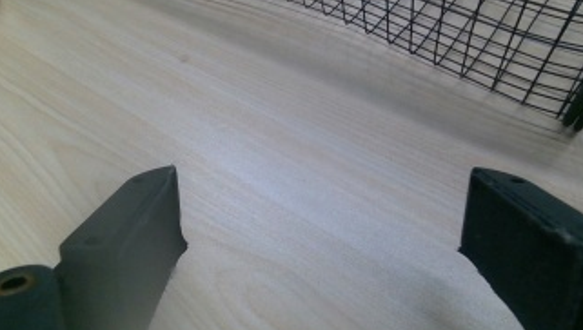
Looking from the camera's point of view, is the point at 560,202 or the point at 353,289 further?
the point at 353,289

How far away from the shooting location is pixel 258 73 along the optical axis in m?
0.203

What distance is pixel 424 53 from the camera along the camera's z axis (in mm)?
188

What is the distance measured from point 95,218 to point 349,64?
148 mm

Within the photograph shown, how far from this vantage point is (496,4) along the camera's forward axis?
0.193 meters

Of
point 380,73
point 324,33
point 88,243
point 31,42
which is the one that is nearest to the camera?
point 88,243

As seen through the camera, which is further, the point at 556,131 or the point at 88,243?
the point at 556,131

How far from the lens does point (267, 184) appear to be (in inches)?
6.64

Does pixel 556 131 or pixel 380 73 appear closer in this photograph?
pixel 556 131

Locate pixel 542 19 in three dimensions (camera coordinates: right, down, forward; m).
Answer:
(0.116, -0.068, 0.183)

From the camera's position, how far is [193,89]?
0.207 m

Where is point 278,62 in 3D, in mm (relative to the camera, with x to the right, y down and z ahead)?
(-7, -53, 204)

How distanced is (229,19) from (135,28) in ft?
0.208

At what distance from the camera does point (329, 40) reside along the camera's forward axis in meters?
0.204

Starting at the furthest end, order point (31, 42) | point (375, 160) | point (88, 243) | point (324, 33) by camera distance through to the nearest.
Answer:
1. point (31, 42)
2. point (324, 33)
3. point (375, 160)
4. point (88, 243)

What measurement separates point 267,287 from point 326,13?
148 mm

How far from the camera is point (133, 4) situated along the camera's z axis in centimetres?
25.9

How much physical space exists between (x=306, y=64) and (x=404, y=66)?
0.156 ft

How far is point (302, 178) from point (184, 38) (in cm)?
12.2

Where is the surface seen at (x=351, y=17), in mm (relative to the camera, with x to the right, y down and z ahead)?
(32, -79, 210)

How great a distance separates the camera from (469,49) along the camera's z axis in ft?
0.601

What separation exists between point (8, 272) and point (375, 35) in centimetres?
18.2

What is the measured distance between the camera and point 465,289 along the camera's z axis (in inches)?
5.22
